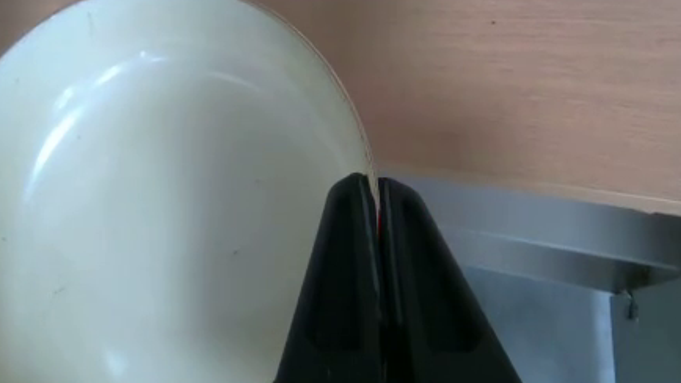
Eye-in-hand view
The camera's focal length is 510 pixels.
- More than 10 in between the camera and the spot at (107, 131)?
= no
- What is the depth value of the spot at (446, 115) (inches)? No need to be exact. Number only.
= 9
- What is the distance between the camera and the spot at (30, 281) (inches)? No need to be exact. Number only.
= 7
